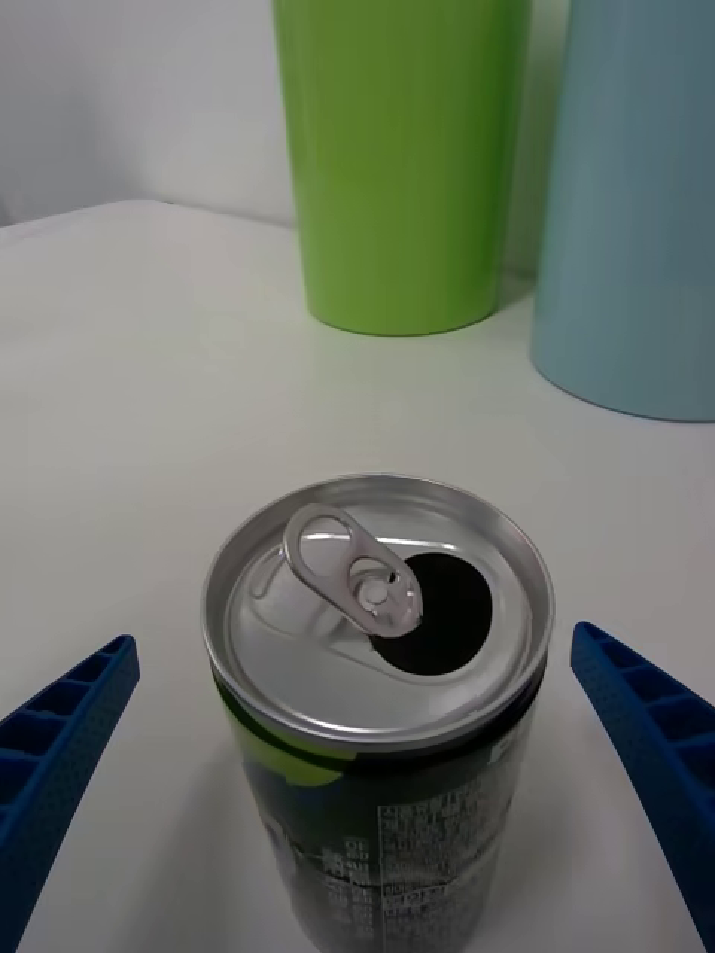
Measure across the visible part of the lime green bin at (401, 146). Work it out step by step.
Real size ≈ 14.2 cm
Opposite edges: (292, 167), (511, 167)
Size in pixels = 511 − 292 = 219 px
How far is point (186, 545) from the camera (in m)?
0.25
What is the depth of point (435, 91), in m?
0.32
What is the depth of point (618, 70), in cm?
24.4
